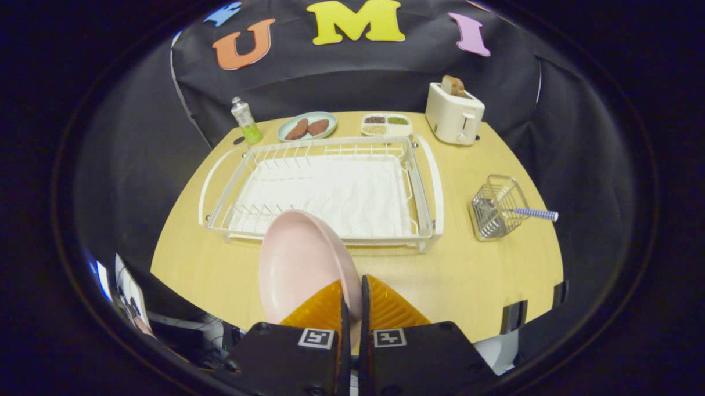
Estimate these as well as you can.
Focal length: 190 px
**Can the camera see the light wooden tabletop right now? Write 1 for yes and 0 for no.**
1

